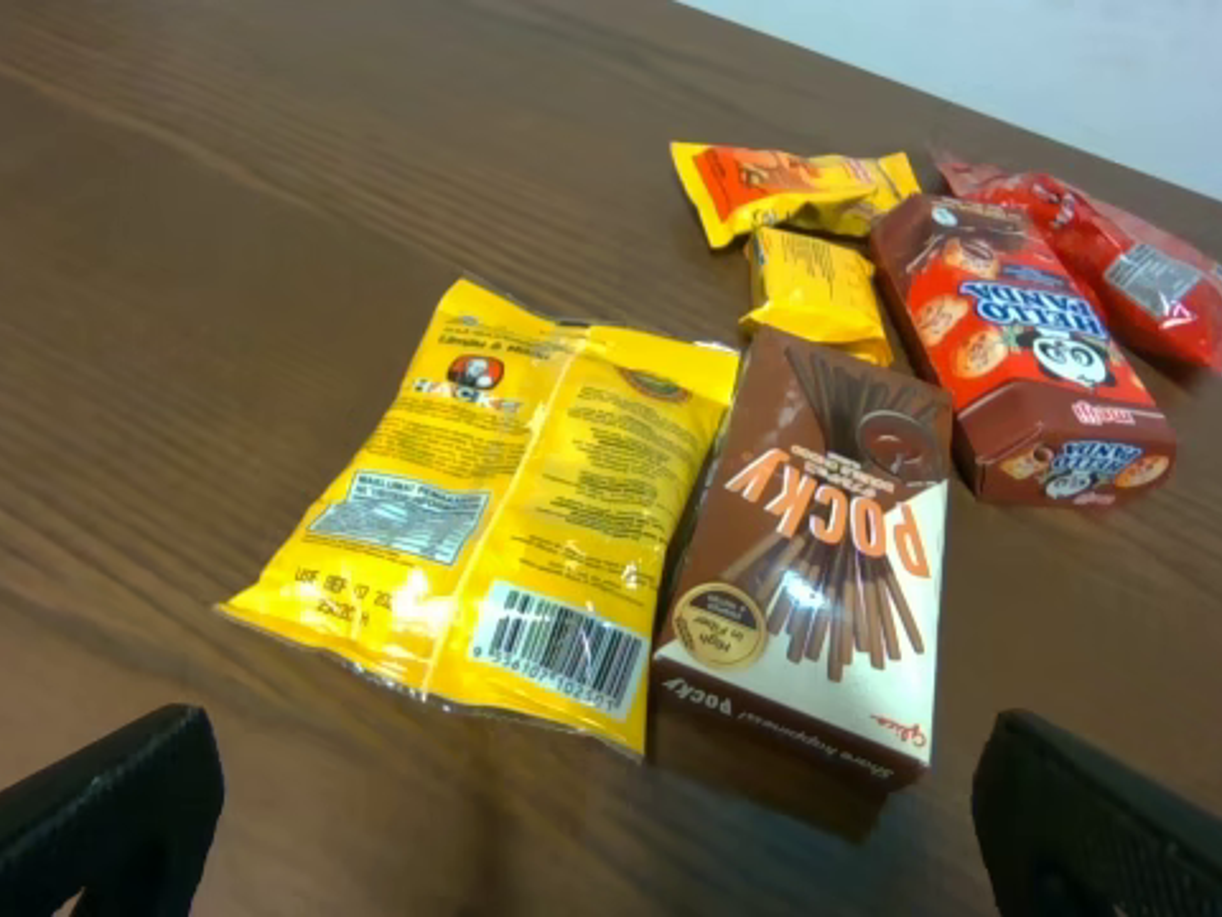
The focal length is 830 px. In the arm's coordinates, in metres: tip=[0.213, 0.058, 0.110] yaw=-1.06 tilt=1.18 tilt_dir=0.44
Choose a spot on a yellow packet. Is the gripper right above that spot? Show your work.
Yellow packet: pixel (464, 571)
Going straight down, the gripper lands: below the picture
Error right in the picture ≈ -0.017 m
Error up in the picture ≈ 0.083 m
Picture right, in the arm's axes = (cos(yaw), sin(yaw)) = (cos(-1.06), sin(-1.06)) = (0.489, -0.872)
Picture up, in the arm's axes = (-sin(yaw), cos(yaw)) = (0.872, 0.489)
Move = error right × picture right + error up × picture up = -0.017 × (0.489, -0.872) + 0.083 × (0.872, 0.489) = (0.064, 0.055) m
Target = tip + move = (0.213, 0.058) + (0.064, 0.055) = (0.277, 0.113) m
Distance to move = √(0.064² + 0.055²) = 0.084 m
Lined up (within 0.02 m)? 0.084 ≥ 0.02, so no
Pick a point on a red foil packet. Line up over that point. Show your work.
Red foil packet: pixel (1182, 306)
Going straight down, the gripper lands: below the picture
Error right in the picture ≈ 0.272 m
Error up in the picture ≈ 0.249 m
Picture right, in the arm's axes = (cos(yaw), sin(yaw)) = (cos(-1.06), sin(-1.06)) = (0.489, -0.872)
Picture up, in the arm's axes = (-sin(yaw), cos(yaw)) = (0.872, 0.489)
Move = error right × picture right + error up × picture up = 0.272 × (0.489, -0.872) + 0.249 × (0.872, 0.489) = (0.350, -0.115) m
Target = tip + move = (0.213, 0.058) + (0.350, -0.115) = (0.563, -0.057) m
Distance to move = √(0.350² + (-0.115)²) = 0.368 m
Already lined up (within 0.02 m)? 0.368 ≥ 0.02, so no
